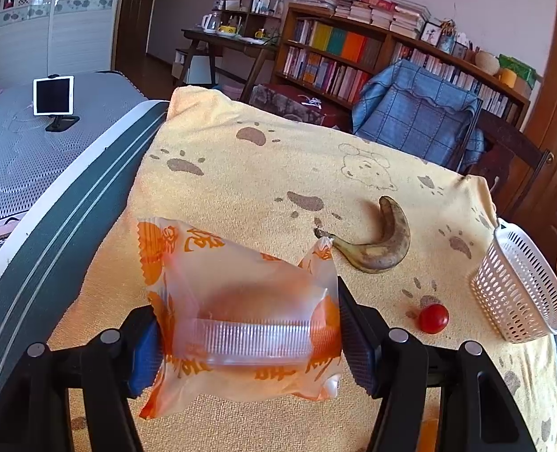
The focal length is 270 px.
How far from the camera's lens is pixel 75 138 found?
83.6cm

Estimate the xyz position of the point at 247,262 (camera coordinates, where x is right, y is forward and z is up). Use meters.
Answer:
(-0.011, 0.099, -0.013)

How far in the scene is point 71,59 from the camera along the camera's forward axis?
6.668 ft

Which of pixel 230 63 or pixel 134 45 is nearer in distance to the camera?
pixel 230 63

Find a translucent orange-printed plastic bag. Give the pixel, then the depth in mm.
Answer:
(239, 309), 88 mm

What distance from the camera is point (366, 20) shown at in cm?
117.7

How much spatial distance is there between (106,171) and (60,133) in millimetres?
961

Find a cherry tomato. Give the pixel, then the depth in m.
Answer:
(433, 319), 0.212 m

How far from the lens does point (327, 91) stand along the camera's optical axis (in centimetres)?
161.8

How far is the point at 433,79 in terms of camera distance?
965 mm

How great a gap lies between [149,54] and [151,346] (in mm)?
5427

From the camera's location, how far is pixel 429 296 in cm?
25.9

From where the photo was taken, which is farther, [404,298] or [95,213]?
[404,298]

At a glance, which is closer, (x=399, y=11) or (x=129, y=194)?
(x=129, y=194)

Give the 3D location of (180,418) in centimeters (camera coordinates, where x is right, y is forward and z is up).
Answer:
(-5.5, 12.6, -11.6)

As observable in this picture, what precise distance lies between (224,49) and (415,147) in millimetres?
2424

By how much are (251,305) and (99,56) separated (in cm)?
359.9

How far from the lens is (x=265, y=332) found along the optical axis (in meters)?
0.086

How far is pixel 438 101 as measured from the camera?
0.971 metres
